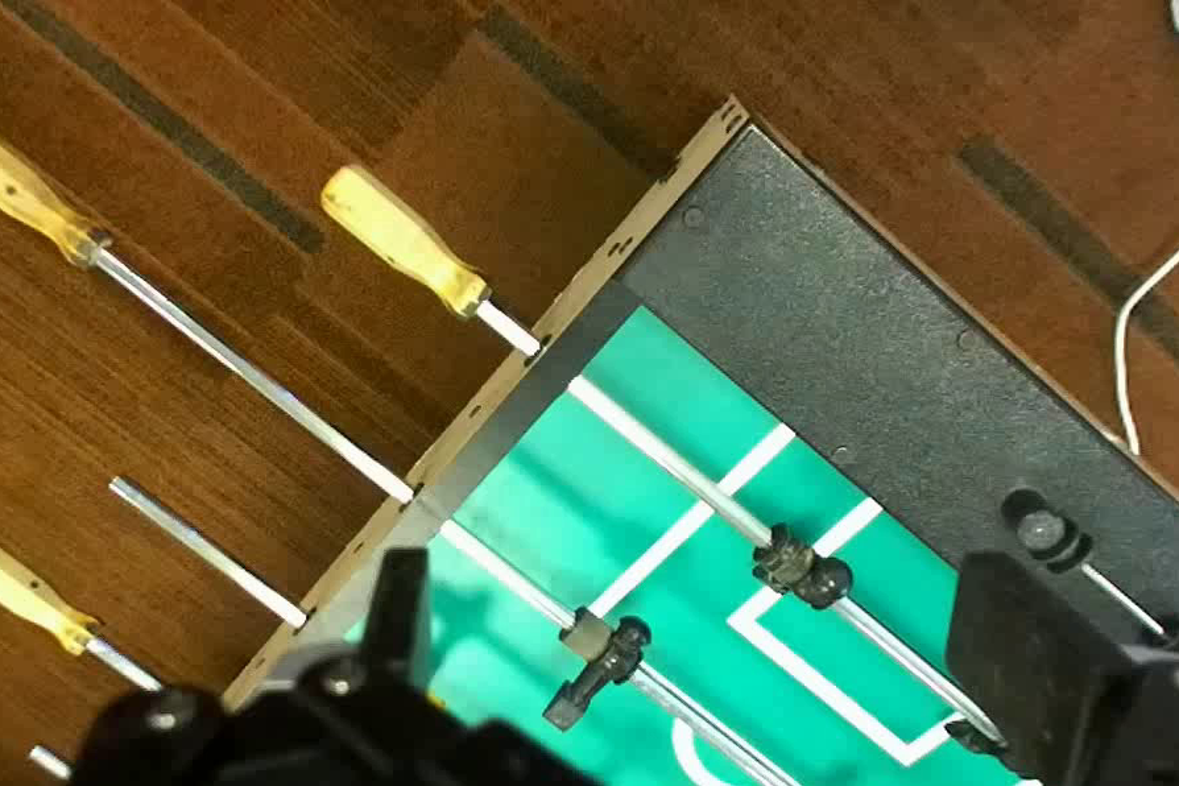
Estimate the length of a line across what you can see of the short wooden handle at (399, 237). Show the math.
Physical size: about 12.3 cm
Opposite edges: (331, 178), (478, 305)
Size in the image = sqrt((478 - 331)^2 + (305 - 178)^2) = 194 px
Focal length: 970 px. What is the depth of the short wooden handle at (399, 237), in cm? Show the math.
Distance from the camera = focal length * physical size / size in the image = 970 * 12.3 / 194 = 61.5 cm
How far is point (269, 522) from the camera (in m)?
1.742
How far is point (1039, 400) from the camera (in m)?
0.591
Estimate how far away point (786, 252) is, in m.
0.579
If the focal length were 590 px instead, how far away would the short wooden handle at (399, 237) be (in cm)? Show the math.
Distance from the camera = focal length * physical size / size in the image = 590 * 12.3 / 194 = 37.4 cm
